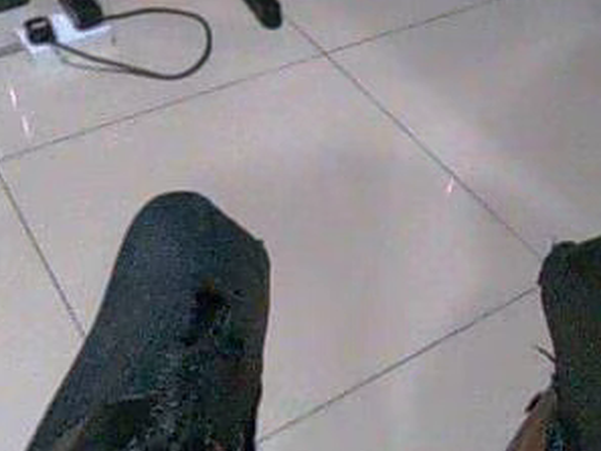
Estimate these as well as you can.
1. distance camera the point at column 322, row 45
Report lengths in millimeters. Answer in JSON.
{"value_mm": 1336}
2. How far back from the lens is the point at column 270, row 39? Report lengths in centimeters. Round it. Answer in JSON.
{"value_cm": 134}
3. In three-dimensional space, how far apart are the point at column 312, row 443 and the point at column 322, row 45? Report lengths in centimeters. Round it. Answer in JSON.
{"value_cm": 69}
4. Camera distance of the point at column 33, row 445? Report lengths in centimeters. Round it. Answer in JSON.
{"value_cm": 7}
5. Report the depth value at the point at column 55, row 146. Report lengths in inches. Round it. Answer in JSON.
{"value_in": 46}
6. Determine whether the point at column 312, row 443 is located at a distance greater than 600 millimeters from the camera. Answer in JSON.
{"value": true}
